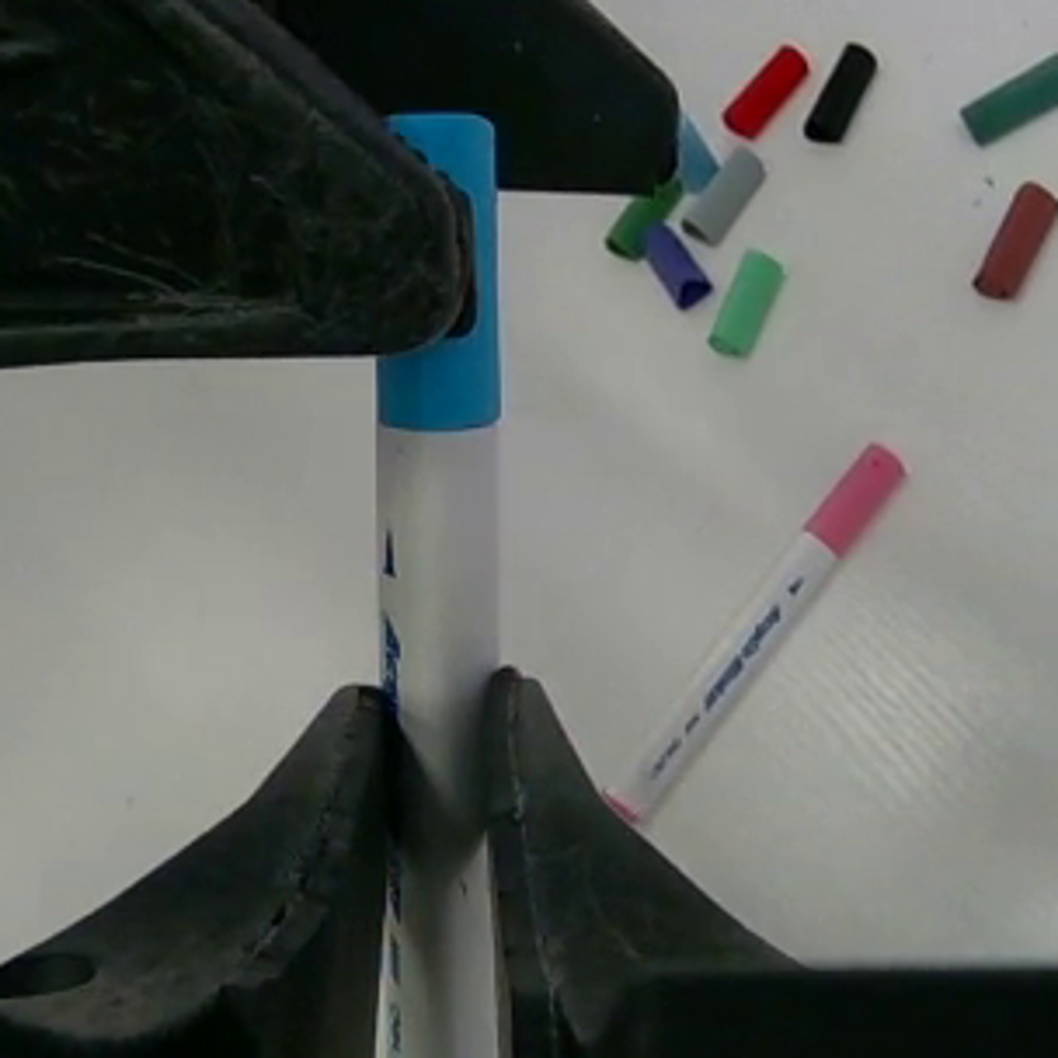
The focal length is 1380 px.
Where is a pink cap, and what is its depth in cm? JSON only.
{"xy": [868, 488], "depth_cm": 35.5}
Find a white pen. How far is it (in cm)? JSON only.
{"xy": [433, 395], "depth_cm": 13.3}
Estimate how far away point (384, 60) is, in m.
0.170
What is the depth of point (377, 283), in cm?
10.4
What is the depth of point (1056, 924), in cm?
29.5
